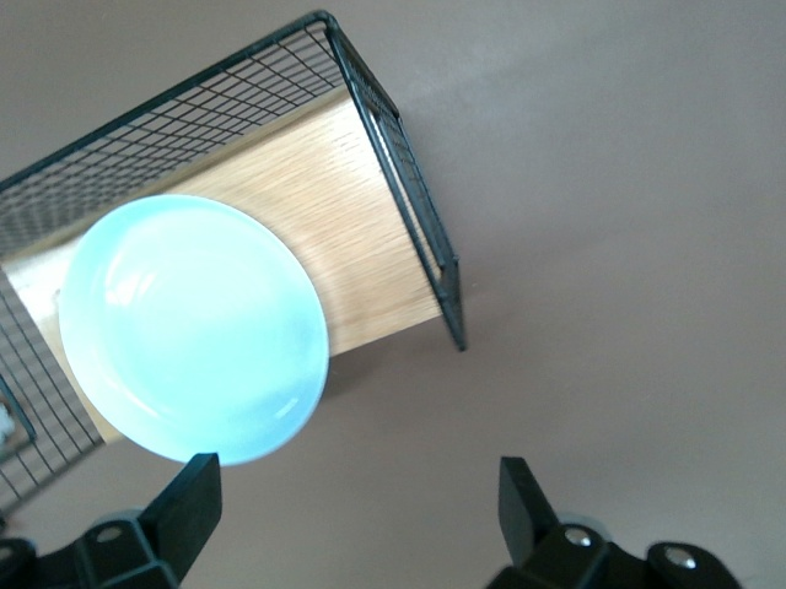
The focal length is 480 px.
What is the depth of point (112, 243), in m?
0.31
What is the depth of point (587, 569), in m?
0.10
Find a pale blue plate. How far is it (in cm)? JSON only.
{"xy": [194, 330], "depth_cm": 32.5}
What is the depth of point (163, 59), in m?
0.44
